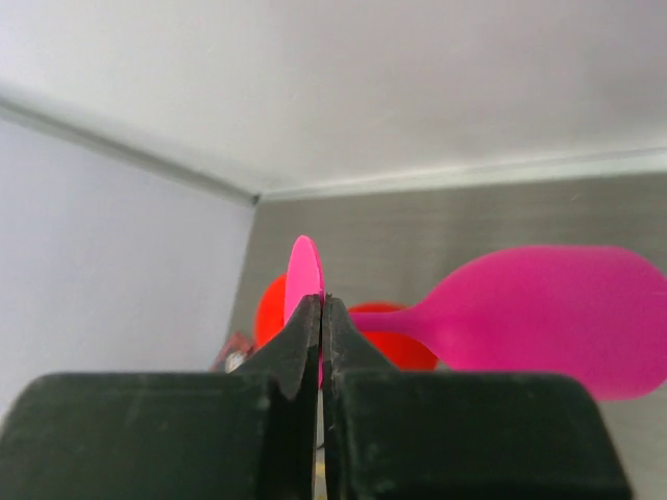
The point at 371,264 closer than 100 centimetres to the lens? (yes/no)
Yes.
Please compute the straight-line distance between the point at 537,354 and the point at 602,148. Tell me briefly.
approx 34.1 centimetres
What's the range from the camera to the point at 74,253? Answer in a sentence.
That's 76.0 centimetres.
